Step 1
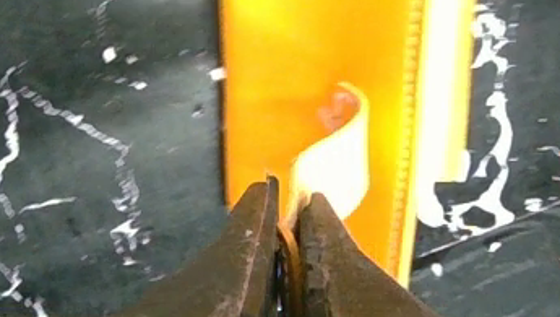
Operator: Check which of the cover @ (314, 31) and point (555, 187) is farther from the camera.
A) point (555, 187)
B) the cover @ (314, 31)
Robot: A
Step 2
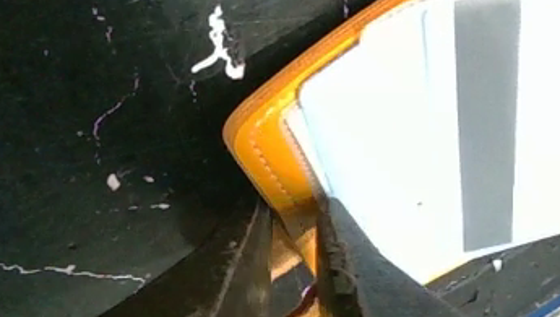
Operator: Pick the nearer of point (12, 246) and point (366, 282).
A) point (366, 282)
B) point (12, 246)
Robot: A
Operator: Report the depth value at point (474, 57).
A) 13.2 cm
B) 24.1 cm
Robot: A
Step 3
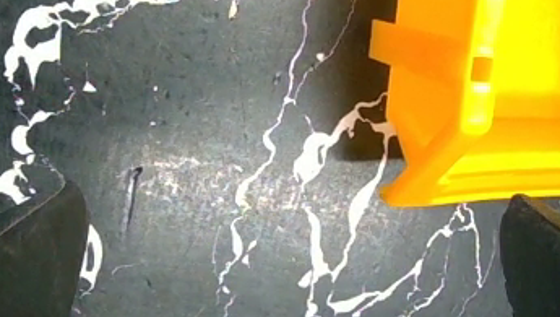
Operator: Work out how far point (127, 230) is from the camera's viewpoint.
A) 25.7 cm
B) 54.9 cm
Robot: A
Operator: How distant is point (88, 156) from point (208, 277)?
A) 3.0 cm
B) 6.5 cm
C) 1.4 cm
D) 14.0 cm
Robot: B
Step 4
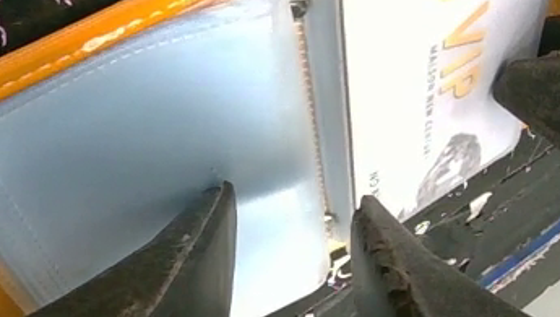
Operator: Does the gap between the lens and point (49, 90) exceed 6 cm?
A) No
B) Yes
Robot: B
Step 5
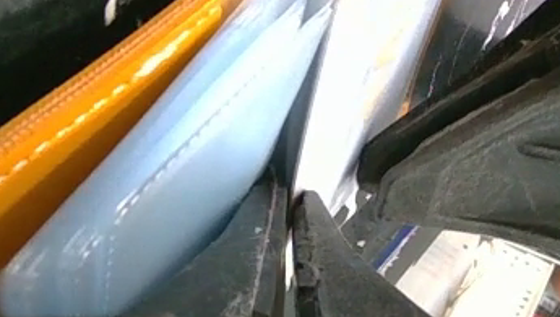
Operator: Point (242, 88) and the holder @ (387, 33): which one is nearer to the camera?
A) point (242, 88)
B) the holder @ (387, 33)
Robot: A
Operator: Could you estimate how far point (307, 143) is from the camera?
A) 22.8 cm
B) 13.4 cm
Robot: B
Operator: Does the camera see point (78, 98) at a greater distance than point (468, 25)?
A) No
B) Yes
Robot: A
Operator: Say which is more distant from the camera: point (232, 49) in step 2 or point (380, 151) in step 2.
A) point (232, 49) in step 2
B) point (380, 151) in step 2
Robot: B
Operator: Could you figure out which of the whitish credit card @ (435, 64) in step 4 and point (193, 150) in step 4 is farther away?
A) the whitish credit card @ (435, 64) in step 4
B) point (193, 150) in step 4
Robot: A
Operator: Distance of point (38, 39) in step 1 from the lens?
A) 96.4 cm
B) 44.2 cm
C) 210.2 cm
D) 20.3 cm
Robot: D
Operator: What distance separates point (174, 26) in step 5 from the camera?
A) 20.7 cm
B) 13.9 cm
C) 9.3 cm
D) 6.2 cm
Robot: C
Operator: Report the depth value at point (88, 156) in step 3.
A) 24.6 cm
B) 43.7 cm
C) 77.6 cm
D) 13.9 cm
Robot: A
